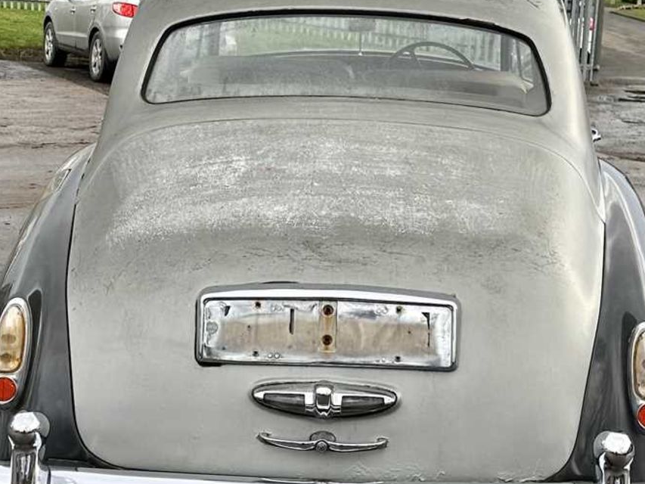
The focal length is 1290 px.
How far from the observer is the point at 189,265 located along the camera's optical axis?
3065 mm

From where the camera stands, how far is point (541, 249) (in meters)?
3.18

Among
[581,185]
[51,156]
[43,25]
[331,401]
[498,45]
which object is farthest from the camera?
[43,25]

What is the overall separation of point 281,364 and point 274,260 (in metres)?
0.25

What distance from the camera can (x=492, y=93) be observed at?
4.16 meters

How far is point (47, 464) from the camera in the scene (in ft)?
9.97

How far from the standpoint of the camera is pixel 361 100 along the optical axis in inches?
159

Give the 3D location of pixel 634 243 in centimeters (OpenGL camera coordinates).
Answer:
(86, -1, -353)

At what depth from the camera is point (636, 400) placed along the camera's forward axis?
309cm

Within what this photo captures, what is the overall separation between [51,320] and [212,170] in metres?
0.62

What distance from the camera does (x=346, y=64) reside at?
429cm

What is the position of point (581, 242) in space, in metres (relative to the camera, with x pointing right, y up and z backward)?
(0.67, 0.00, -3.32)

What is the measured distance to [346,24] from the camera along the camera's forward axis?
4.27 meters

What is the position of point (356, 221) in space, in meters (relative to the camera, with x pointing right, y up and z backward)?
(0.08, 0.05, -3.16)

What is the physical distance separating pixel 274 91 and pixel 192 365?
137 cm

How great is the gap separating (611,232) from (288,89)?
118 cm

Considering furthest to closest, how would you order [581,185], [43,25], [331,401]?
[43,25] > [581,185] > [331,401]

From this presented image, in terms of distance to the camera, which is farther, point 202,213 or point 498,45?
point 498,45

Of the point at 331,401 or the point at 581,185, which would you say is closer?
the point at 331,401

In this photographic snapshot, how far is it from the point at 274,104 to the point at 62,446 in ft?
4.51

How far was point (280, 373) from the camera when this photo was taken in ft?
9.78

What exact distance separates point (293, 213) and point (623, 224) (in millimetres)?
1035
